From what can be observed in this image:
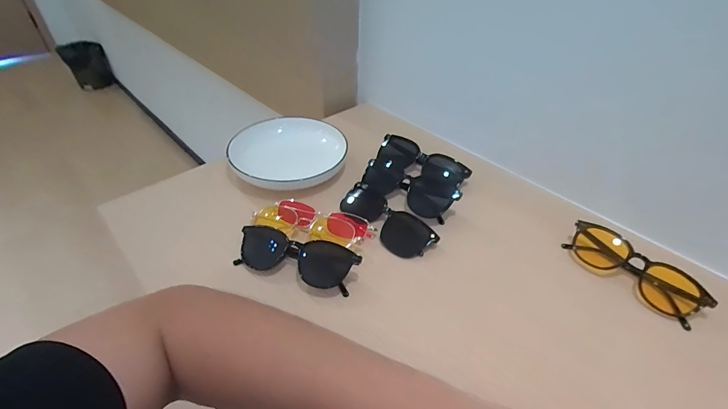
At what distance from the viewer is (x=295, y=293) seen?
0.38 meters

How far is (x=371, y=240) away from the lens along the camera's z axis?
0.43 metres

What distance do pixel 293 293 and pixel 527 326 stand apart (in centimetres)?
26.3

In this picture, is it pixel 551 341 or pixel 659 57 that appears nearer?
pixel 551 341

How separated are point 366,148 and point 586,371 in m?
0.47

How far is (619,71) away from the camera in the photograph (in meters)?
0.57

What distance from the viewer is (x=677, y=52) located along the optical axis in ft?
1.74

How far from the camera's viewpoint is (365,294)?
1.268 ft

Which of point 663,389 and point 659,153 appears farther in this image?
point 659,153

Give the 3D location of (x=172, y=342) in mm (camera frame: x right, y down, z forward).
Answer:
(-137, 98, 255)

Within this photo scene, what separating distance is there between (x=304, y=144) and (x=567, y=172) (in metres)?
0.46

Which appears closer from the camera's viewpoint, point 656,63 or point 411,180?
point 411,180

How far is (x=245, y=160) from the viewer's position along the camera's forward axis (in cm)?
52.8

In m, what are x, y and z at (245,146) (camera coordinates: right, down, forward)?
(-0.176, -0.085, 0.527)

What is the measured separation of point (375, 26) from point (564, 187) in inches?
17.16

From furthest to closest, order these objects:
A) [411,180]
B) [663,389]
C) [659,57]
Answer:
[659,57], [411,180], [663,389]

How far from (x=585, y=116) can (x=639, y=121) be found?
0.250 ft

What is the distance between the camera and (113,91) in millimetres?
1961

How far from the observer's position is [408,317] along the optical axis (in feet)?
1.23

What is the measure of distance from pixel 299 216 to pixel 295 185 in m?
0.05

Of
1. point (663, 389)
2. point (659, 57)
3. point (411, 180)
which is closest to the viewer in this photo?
point (663, 389)

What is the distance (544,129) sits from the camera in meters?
0.63

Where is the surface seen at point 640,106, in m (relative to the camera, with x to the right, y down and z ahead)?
(0.439, -0.156, 0.565)
